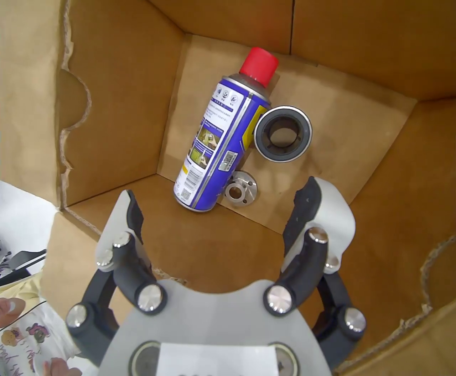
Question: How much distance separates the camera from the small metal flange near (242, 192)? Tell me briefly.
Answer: Looks like 239 millimeters.

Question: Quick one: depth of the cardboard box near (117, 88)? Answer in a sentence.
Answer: Its depth is about 172 millimeters.

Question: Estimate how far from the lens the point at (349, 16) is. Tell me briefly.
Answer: 94 millimeters, roughly.

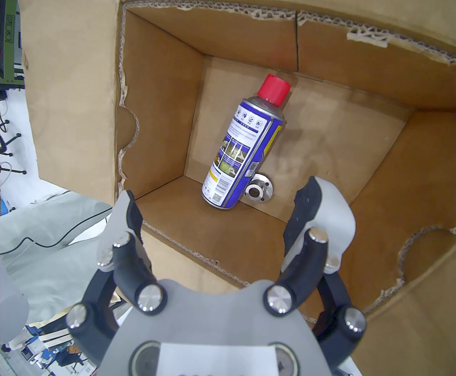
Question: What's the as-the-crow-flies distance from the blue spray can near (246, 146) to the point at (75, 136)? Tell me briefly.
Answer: roughly 203 millimeters

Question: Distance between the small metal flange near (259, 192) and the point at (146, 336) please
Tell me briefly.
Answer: Somewhere around 252 millimeters.

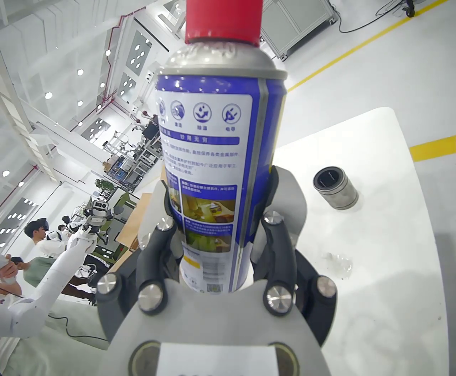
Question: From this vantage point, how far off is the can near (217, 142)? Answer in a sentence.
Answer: The depth is 70 millimeters.

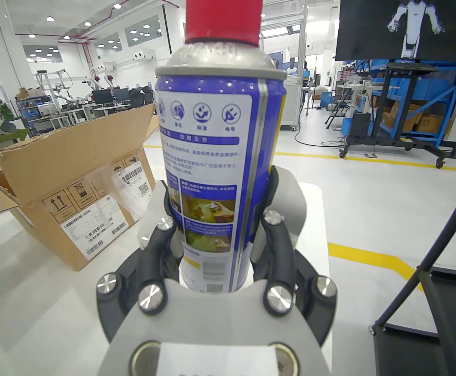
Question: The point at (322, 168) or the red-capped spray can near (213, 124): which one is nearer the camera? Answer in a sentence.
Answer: The nearer one is the red-capped spray can near (213, 124).

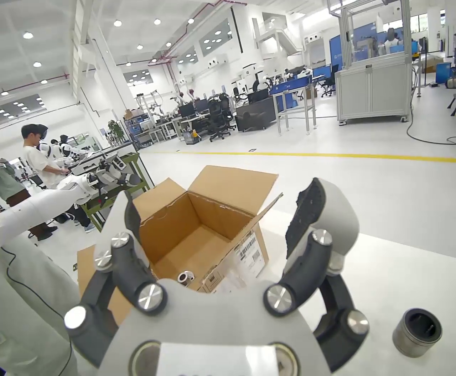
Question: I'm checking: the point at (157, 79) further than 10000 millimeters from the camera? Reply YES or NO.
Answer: NO

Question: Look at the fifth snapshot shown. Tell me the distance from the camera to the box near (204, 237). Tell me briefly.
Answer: Somewhere near 599 millimeters.

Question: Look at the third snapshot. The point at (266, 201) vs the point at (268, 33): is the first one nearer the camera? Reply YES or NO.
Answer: YES

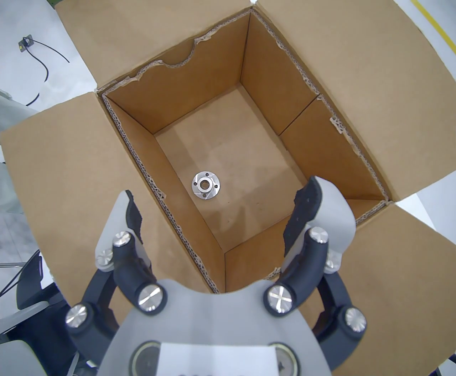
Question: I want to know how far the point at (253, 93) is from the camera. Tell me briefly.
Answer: 331 millimeters, roughly.

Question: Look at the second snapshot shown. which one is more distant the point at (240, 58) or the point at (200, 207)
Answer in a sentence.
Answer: I'd go with the point at (200, 207).

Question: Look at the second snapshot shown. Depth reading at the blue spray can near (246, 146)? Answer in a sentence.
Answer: The blue spray can near (246, 146) sits about 217 millimeters away.

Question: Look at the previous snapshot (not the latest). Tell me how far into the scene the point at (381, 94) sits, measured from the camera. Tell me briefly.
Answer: Around 2450 millimeters.

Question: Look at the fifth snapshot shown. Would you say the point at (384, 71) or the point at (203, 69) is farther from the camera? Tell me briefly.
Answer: Farther: the point at (203, 69)

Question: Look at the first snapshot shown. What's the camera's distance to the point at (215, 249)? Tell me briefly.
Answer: Roughly 190 millimeters.

